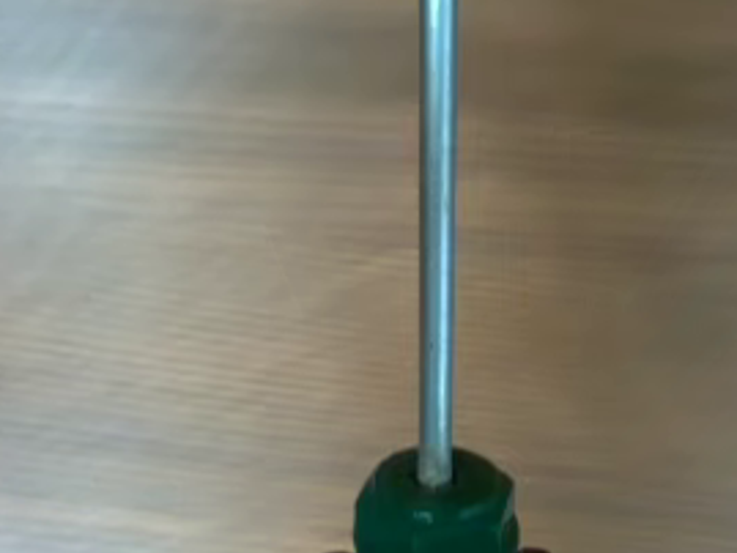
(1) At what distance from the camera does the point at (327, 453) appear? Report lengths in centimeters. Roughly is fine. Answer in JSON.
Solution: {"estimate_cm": 18}
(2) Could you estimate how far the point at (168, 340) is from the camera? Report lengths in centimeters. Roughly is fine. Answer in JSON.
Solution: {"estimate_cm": 18}
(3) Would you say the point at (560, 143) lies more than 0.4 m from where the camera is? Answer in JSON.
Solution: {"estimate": false}
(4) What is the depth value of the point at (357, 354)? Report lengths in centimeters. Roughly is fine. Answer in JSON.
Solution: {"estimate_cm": 18}
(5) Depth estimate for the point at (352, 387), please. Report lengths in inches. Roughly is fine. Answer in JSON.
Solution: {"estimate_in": 7}
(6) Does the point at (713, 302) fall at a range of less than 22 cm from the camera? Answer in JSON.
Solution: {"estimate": true}
